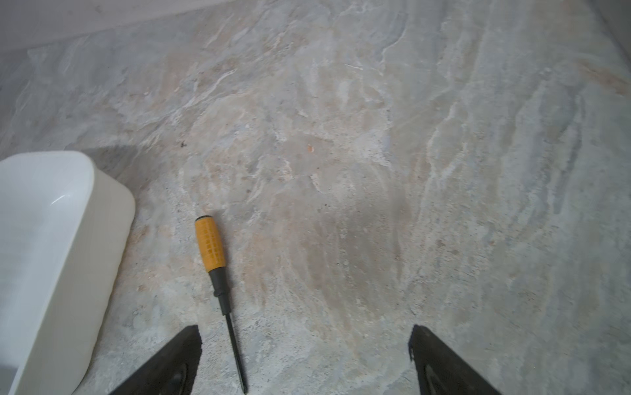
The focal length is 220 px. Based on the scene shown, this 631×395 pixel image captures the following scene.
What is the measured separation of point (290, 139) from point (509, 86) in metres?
0.25

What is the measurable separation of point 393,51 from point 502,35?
0.409 feet

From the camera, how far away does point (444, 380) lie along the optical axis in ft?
0.23

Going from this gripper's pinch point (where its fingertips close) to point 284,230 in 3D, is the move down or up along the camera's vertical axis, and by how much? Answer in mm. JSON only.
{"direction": "up", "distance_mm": 26}

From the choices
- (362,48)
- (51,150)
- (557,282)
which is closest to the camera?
(557,282)

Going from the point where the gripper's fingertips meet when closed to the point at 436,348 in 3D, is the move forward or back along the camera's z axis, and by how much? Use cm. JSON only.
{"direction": "back", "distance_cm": 1.9}

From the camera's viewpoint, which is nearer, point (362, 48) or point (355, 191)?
point (355, 191)

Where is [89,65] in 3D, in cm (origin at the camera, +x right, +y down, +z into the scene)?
(-38.9, -23.6, 39.7)

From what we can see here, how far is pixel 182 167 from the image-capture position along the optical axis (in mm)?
285

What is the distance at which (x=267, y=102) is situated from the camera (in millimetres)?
297

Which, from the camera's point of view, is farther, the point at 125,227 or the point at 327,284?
the point at 125,227

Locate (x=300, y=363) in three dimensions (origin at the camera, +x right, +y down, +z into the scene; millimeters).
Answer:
(-6, 128, 193)

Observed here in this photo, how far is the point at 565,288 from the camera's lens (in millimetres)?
178

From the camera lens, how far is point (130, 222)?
263 millimetres

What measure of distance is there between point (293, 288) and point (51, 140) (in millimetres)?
446

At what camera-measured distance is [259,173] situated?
26.2 cm

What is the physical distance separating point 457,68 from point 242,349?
0.37 metres

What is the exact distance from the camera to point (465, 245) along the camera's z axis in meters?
0.20

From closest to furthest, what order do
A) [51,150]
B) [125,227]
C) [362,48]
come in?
[125,227] < [362,48] < [51,150]

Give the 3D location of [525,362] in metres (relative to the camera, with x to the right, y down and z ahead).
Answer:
(0.166, 0.111, 0.168)

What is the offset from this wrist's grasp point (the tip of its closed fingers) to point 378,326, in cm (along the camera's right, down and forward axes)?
(6.3, 4.7, 9.7)

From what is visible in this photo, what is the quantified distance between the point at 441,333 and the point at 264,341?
0.501 ft

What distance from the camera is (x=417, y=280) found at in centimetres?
19.8

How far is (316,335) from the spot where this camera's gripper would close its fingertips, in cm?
11.9

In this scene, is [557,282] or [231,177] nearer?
[557,282]

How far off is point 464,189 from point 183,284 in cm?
29.9

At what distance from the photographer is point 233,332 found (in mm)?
207
